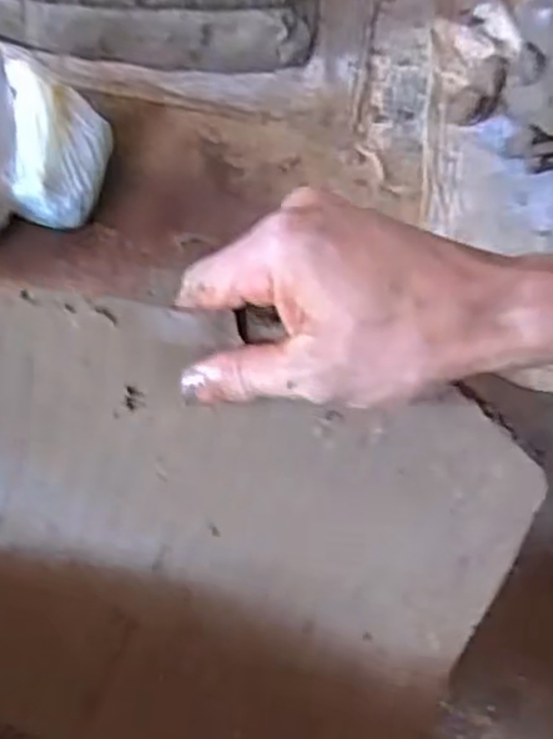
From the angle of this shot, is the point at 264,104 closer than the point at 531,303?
No

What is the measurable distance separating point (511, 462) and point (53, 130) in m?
0.483

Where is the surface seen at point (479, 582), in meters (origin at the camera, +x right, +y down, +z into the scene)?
(0.102, 0.109, 0.366)

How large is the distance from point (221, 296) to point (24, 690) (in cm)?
21.2

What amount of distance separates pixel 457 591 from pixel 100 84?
62.2 centimetres

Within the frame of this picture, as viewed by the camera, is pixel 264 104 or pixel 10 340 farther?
pixel 264 104

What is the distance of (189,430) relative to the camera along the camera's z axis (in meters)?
0.360

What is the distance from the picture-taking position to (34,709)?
32.1cm

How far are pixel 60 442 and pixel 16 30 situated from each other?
559 mm

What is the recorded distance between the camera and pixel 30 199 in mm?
636

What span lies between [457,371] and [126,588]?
226 millimetres

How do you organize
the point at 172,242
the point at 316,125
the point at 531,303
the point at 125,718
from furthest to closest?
the point at 316,125
the point at 172,242
the point at 125,718
the point at 531,303

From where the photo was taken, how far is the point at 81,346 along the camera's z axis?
0.336 m

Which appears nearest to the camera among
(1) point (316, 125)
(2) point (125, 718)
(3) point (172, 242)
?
(2) point (125, 718)

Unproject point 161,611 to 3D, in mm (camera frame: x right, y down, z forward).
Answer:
(-67, 140, 400)

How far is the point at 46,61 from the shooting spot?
2.570ft

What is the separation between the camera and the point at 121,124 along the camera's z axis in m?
0.752

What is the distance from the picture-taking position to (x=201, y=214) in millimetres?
692

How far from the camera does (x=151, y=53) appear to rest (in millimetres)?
779

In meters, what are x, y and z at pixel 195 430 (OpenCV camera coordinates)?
(-0.041, 0.032, 0.360)

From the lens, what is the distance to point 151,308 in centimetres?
32.0

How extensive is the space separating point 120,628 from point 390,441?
180mm
